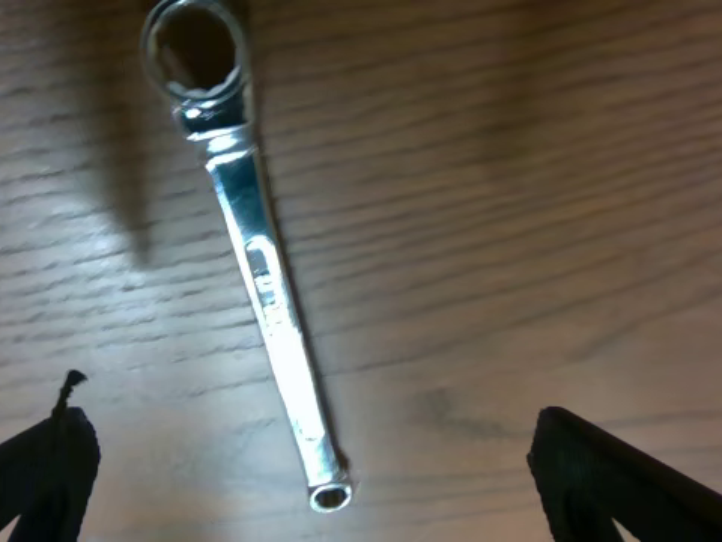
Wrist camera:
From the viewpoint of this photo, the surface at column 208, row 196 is 0.108m away.
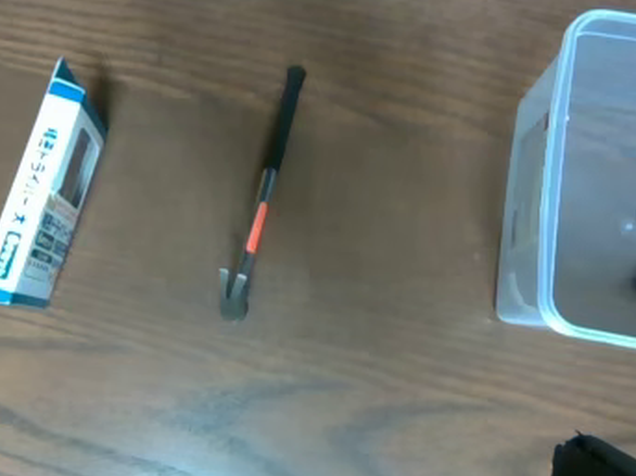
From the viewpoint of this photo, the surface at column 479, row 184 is 0.437m away.
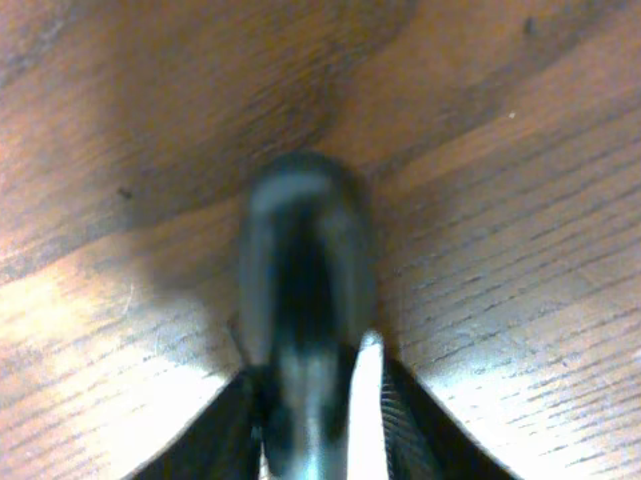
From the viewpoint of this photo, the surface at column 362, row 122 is 0.076m away.
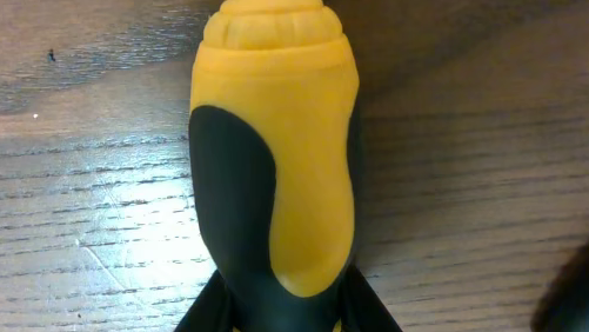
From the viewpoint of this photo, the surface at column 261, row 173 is 0.062m away.
